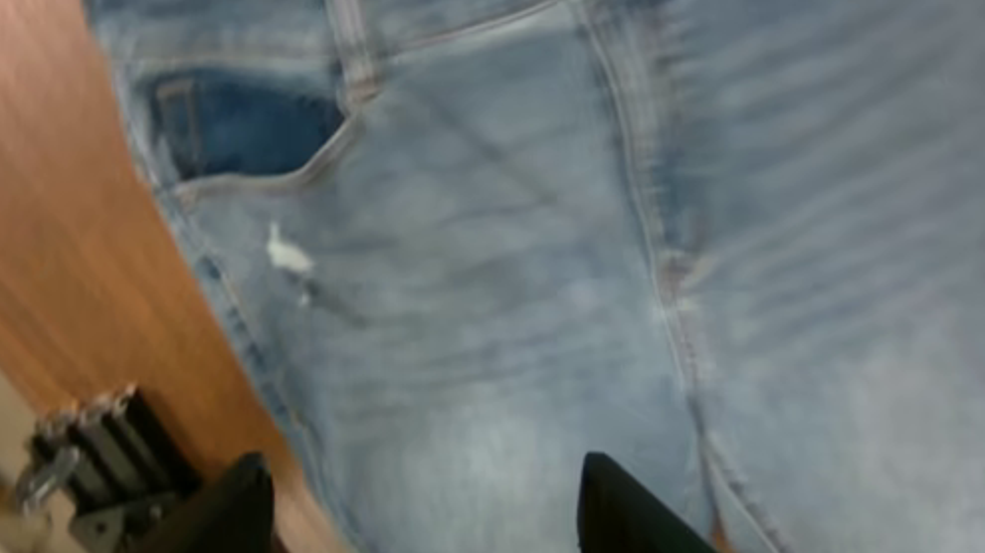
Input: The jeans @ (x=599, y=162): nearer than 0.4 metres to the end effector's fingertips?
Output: yes
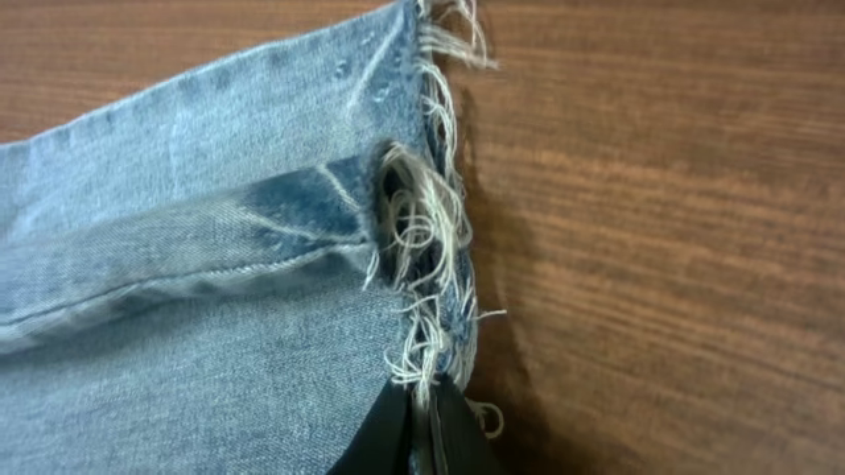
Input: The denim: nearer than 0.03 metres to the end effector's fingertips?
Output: no
